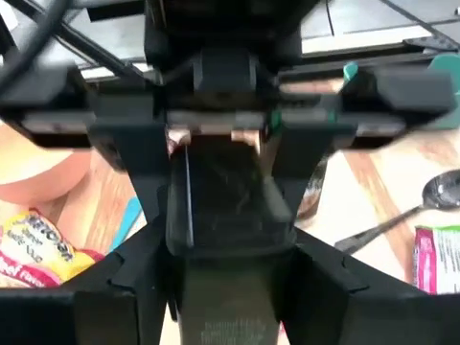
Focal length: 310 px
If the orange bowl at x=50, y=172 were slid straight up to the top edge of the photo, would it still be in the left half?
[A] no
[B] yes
[B] yes

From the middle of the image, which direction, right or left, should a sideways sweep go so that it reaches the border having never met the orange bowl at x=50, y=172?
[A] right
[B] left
[A] right

